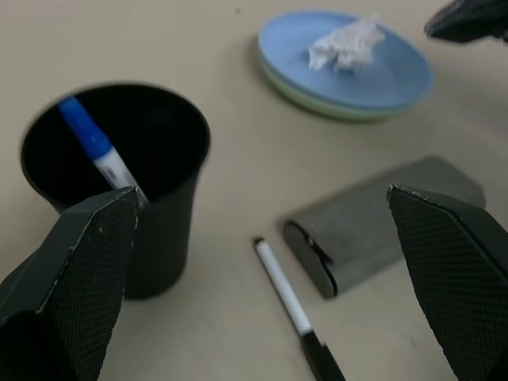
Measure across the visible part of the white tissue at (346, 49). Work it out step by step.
True size ~ 8.1 cm
Edges: (308, 65), (383, 34)
Size in pixels = sqrt((383 - 308)**2 + (65 - 34)**2) = 81 px
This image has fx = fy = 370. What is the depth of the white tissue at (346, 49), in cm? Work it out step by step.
Distance from the camera = focal length * true size / size in pixels = 370 * 8.1 / 81 = 37.0 cm
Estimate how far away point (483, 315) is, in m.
0.065
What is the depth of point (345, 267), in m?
0.218
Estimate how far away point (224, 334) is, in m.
0.208
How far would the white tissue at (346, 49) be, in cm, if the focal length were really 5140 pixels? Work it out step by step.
Distance from the camera = focal length * true size / size in pixels = 5140 * 8.1 / 81 = 514.0 cm
